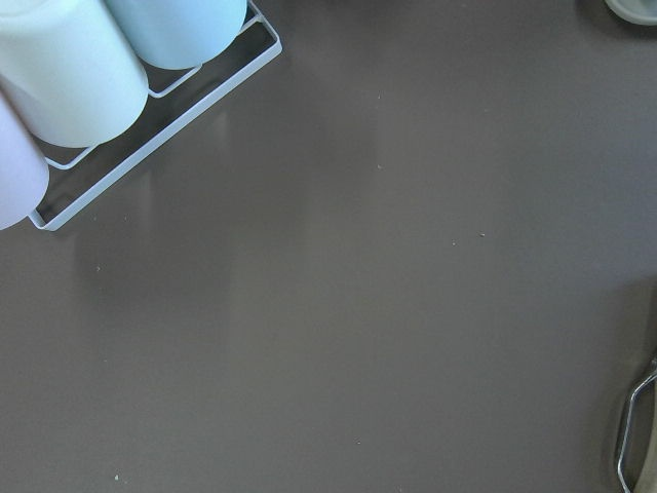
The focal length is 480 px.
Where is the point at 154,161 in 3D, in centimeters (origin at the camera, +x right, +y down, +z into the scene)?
(-13.4, -6.7, 36.6)

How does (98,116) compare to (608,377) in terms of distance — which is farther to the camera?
(608,377)

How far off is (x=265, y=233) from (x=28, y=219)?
0.609 feet

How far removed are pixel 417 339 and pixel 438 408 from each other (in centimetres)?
5.1

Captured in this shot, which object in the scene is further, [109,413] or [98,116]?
[109,413]

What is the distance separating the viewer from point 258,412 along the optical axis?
0.349 metres

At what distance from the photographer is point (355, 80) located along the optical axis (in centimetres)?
36.3

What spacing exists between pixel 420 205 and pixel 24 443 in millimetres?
346

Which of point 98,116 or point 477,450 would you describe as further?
point 477,450

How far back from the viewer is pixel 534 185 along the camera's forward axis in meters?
0.350

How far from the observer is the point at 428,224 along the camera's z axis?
35.2 cm

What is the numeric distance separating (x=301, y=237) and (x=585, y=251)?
0.207 m

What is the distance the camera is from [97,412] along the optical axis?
1.165ft

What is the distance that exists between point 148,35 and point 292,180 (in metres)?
0.139

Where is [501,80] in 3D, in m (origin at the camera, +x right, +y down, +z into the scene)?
(0.129, -0.126, 0.357)

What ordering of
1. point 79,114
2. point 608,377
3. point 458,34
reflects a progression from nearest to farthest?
point 79,114
point 608,377
point 458,34

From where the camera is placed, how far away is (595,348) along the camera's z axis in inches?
13.39

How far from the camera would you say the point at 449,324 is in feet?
1.137

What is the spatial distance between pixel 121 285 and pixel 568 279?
33.0 cm

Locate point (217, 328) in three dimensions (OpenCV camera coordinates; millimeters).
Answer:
(-83, 59, 355)

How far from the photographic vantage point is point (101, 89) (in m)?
0.252

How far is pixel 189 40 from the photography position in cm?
26.5

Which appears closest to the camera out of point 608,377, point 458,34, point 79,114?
point 79,114
